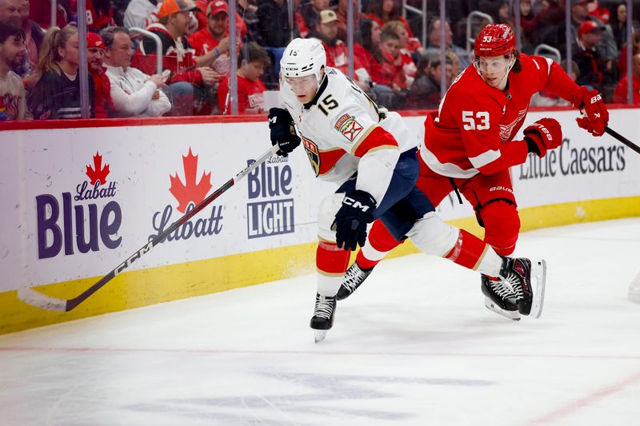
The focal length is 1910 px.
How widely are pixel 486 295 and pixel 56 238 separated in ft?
6.27

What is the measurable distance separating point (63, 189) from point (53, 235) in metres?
0.22

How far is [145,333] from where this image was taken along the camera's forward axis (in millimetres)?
8055

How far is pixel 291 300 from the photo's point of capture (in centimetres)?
951

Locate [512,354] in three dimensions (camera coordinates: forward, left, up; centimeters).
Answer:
(693, -70, -51)

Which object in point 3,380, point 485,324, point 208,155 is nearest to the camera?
point 3,380

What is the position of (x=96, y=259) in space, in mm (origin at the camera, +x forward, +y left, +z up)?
(8859, 1036, -215)

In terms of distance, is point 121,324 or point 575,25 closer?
point 121,324

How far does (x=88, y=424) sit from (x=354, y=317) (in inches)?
125

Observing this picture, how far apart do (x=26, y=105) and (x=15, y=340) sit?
1.20 metres

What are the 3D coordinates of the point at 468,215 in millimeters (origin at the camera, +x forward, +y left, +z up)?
(13789, -1070, -17)

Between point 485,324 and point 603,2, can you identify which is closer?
point 485,324

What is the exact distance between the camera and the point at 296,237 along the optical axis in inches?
440

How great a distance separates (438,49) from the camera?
46.2ft

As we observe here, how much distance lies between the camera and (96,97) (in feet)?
30.3

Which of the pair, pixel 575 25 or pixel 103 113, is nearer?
pixel 103 113

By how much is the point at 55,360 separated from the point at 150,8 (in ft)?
10.6

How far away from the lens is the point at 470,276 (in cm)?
1059

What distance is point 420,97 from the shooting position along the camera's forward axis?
1363 cm

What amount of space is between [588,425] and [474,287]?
4.80 meters

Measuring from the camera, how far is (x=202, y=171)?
10.0 metres

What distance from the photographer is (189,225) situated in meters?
9.84

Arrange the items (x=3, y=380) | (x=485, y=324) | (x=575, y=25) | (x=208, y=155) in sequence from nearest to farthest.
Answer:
1. (x=3, y=380)
2. (x=485, y=324)
3. (x=208, y=155)
4. (x=575, y=25)
